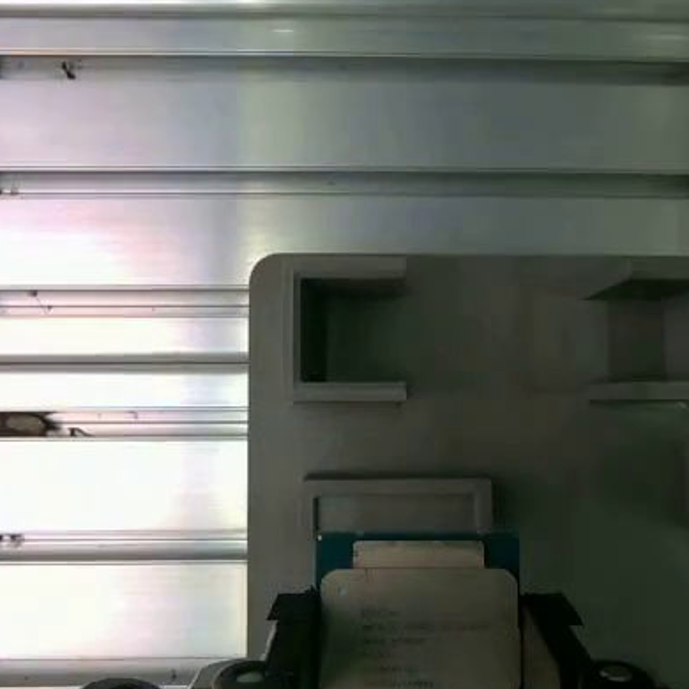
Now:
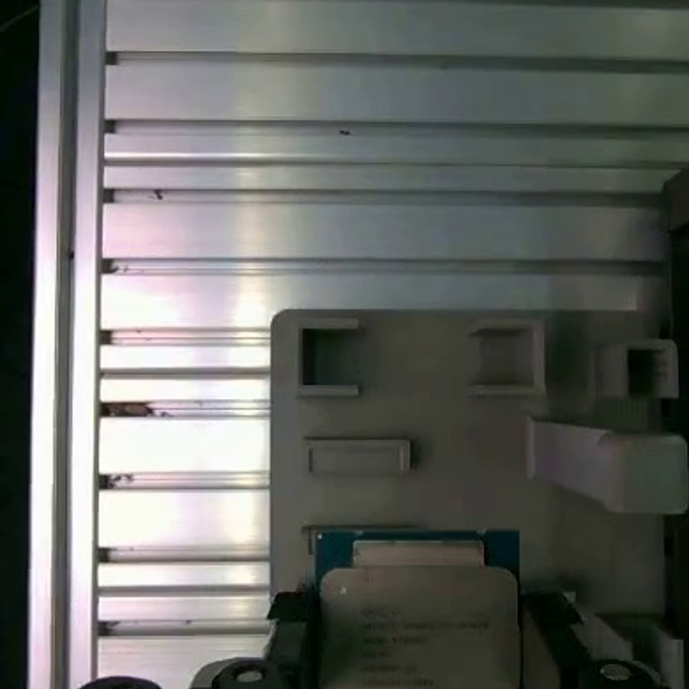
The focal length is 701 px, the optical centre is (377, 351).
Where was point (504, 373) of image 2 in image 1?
[648, 363]
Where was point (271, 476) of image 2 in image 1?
[248, 538]
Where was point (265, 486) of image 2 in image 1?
[240, 556]
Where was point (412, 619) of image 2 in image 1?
moved
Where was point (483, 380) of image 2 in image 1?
[613, 375]
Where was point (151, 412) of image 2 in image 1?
[52, 429]
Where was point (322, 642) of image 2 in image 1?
on the gripper
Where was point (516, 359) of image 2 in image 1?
[667, 340]
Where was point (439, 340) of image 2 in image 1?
[537, 306]
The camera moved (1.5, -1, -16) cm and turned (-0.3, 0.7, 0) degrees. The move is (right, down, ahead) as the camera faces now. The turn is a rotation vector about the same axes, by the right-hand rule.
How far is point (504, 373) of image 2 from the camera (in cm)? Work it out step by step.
In image 1: (648, 363)
Lens distortion: small
With the camera's turn undone = (648, 363) rotated by (0.3, -0.7, 0) degrees = (638, 359)
Parallax in x = 638 - 504 = 134 px
Pixels from centre = 638 - 377 = 261 px
Depth = (focal length * move right - pixels from centre * move ahead) / parallax = (701 * 1.5 - 261 * (-16)) / 134 = (1051.5 - (-4176)) / 134 = 5227.5 / 134 = 39.0 cm
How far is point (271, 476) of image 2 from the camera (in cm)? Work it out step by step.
In image 1: (248, 538)
Lens distortion: small
With the camera's turn undone = (248, 538) rotated by (0.3, -0.7, 0) degrees = (239, 535)
Parallax in y = 535 - 476 = 59 px
Pixels from centre = 535 - 351 = 184 px
Depth = (focal length * move down - pixels from centre * move ahead) / parallax = (701 * (-1) - 184 * (-16)) / 59 = (-701 - (-2944)) / 59 = 2243 / 59 = 38.0 cm
